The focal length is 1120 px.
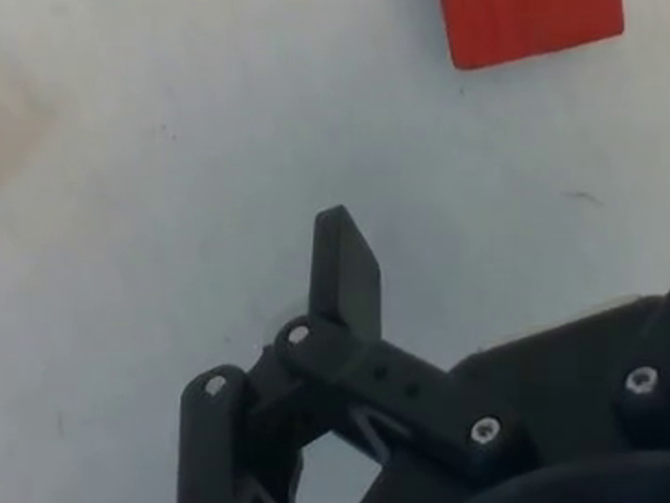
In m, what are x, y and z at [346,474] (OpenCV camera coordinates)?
(0.005, 0.097, 0.485)

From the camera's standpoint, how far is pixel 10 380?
0.453 meters

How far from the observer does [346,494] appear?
19.36 inches

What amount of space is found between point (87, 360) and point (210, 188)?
95 millimetres

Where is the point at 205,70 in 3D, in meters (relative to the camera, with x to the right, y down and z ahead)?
(-0.042, -0.059, 0.377)

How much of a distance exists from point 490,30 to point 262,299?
159 mm

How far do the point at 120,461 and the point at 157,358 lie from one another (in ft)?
0.199

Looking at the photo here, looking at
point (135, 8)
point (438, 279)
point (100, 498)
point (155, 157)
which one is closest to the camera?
point (135, 8)

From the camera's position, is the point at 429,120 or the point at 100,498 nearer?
the point at 429,120

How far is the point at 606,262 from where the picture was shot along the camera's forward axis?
42.0 cm

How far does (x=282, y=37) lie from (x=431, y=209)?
3.28 inches

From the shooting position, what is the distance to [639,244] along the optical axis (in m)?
0.416

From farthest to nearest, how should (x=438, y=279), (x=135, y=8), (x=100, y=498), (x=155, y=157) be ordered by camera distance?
(x=100, y=498) > (x=438, y=279) > (x=155, y=157) > (x=135, y=8)

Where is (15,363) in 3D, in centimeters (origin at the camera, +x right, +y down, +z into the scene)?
(-12.5, 4.4, 44.8)

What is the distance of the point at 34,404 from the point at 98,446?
33 millimetres

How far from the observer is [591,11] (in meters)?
0.307

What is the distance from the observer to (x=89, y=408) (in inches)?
18.18

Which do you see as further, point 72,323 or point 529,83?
point 72,323

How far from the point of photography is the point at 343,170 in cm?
39.8

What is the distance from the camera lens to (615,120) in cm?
38.6

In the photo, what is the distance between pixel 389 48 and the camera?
372mm

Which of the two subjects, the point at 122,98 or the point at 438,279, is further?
the point at 438,279

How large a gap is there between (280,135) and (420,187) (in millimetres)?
53
